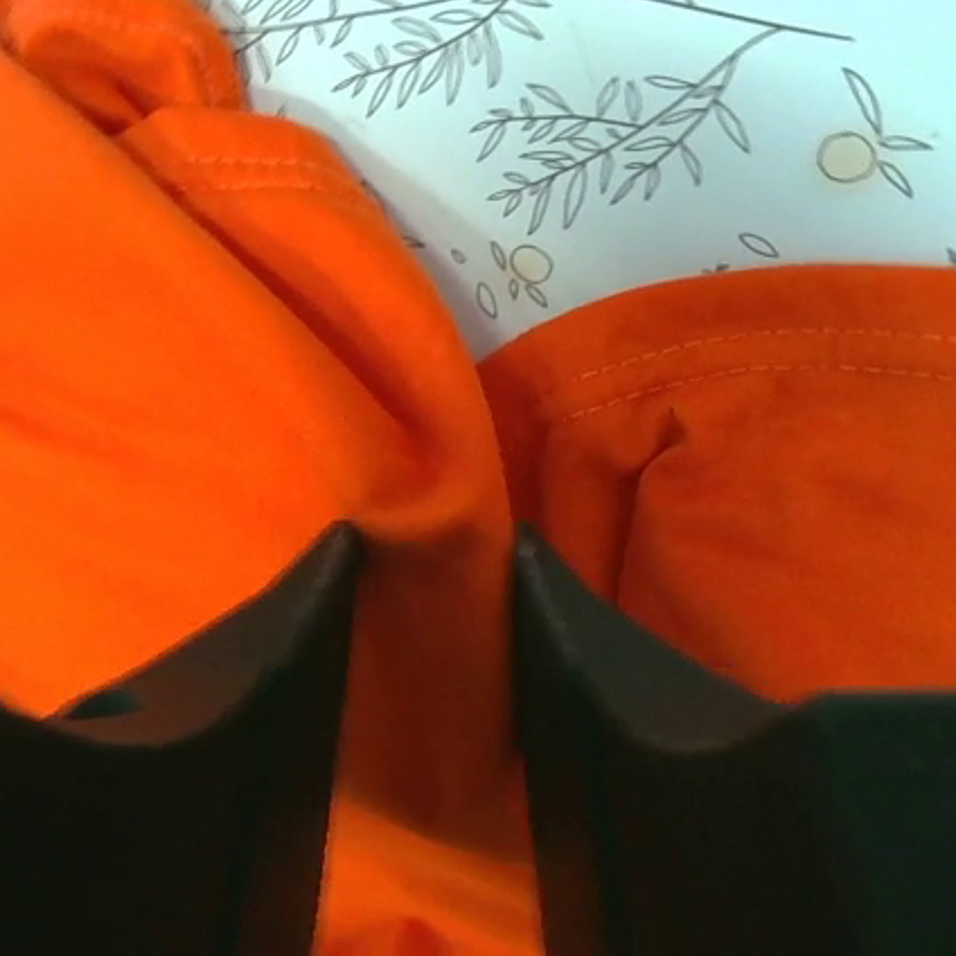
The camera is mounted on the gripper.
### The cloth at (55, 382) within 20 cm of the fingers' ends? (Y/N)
Y.

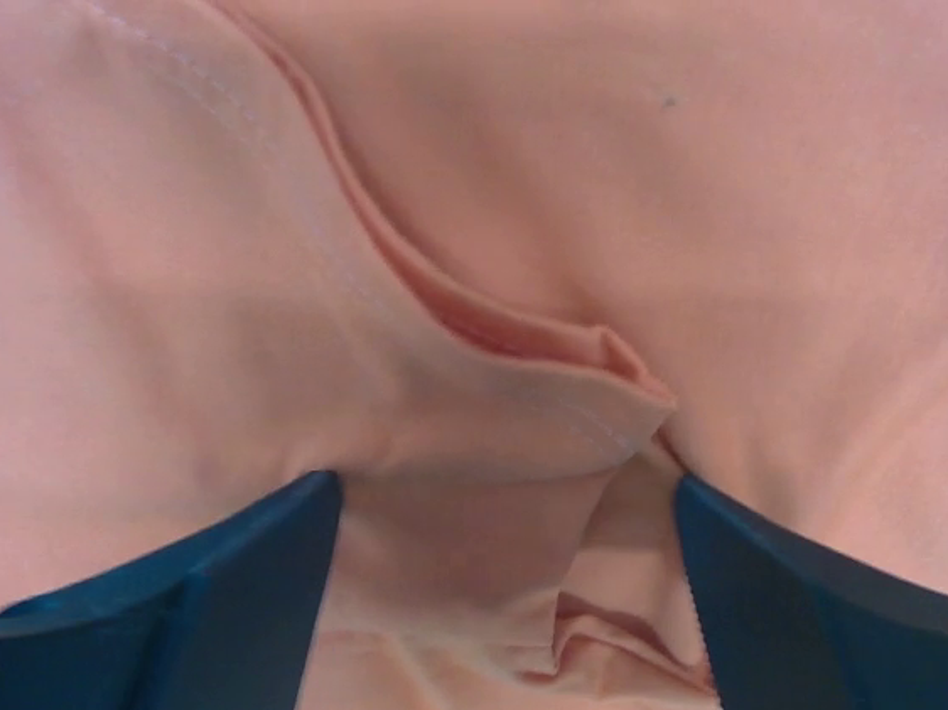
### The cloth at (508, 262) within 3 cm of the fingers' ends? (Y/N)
N.

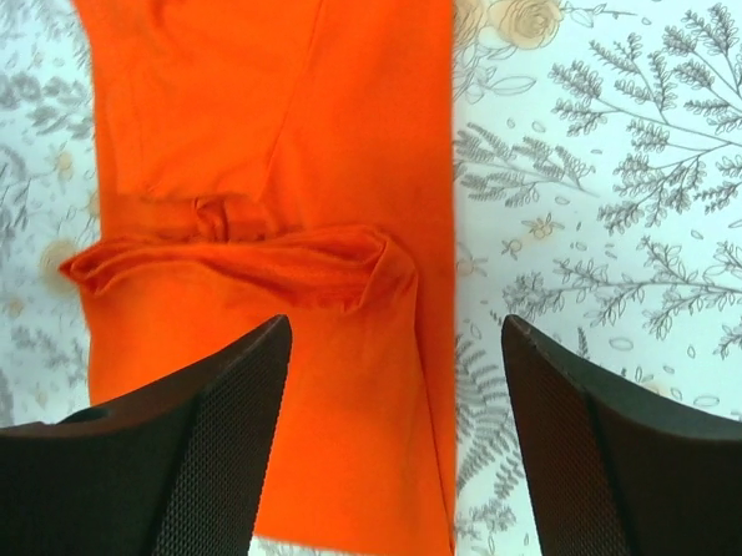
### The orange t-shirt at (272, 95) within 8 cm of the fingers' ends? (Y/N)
N.

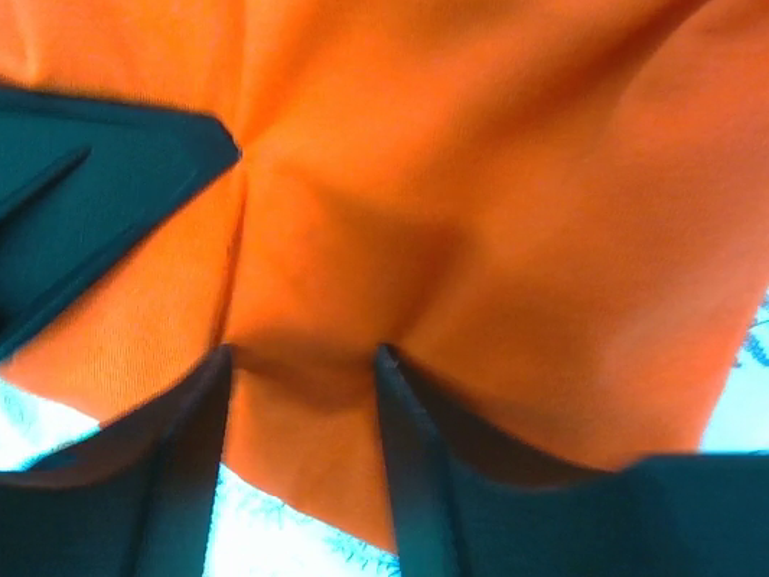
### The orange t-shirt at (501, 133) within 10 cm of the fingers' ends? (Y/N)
Y.

